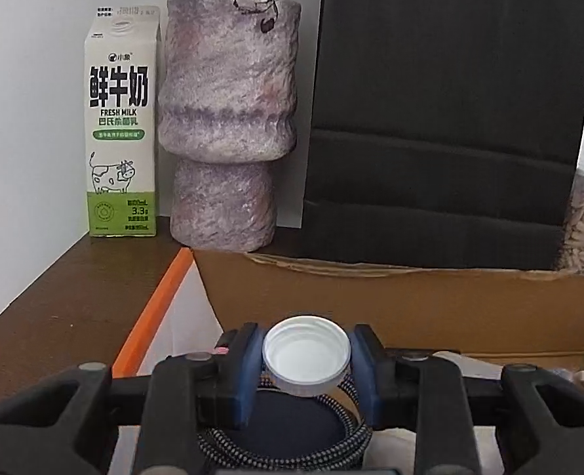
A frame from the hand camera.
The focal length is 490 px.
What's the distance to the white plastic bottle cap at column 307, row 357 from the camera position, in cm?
Depth: 14.7 centimeters.
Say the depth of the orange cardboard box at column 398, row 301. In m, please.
About 0.315 meters from the camera.
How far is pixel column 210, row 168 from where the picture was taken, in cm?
About 44.1 centimeters from the camera.
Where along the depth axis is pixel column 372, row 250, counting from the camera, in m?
0.451 meters, roughly.
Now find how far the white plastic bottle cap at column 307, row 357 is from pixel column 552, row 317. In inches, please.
approx 9.9 inches
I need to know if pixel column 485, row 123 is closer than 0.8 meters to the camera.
yes
